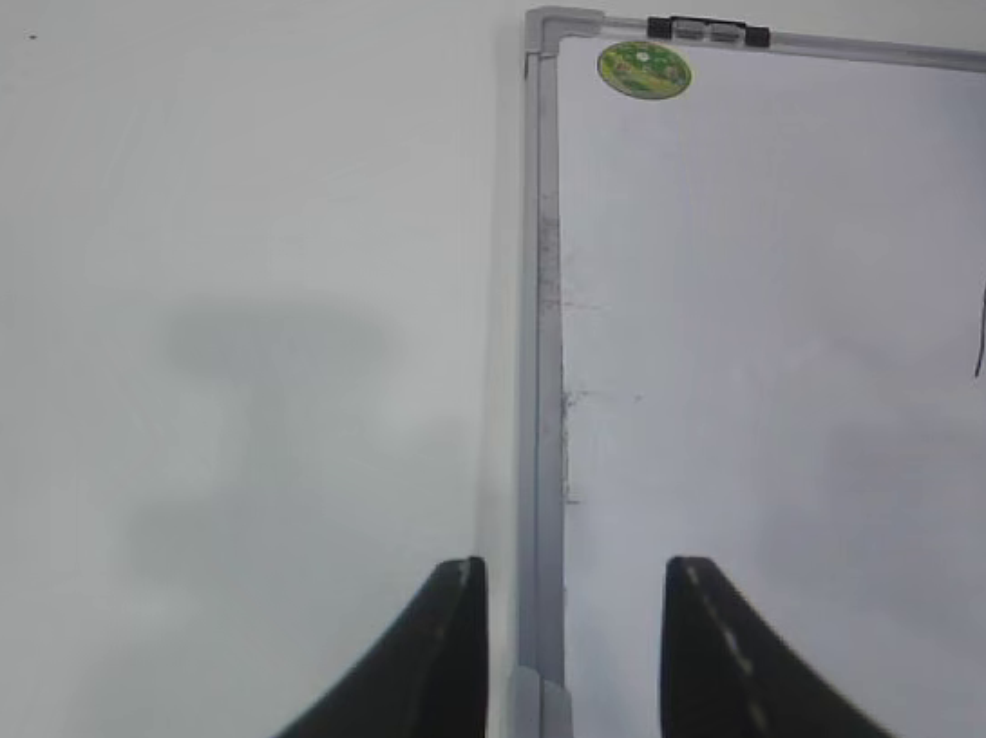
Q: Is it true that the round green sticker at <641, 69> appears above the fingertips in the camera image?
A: Yes.
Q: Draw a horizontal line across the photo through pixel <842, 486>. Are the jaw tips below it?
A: Yes.
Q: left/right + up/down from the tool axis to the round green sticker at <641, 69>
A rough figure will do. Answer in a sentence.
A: Getting the TCP in line with the round green sticker at <641, 69> takes 39 mm to the right and 60 mm up.
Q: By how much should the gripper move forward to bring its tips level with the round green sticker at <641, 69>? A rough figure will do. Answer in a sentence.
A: Moving straight along its axis, the tool tip reaches the level of the round green sticker at <641, 69> after 405 mm.
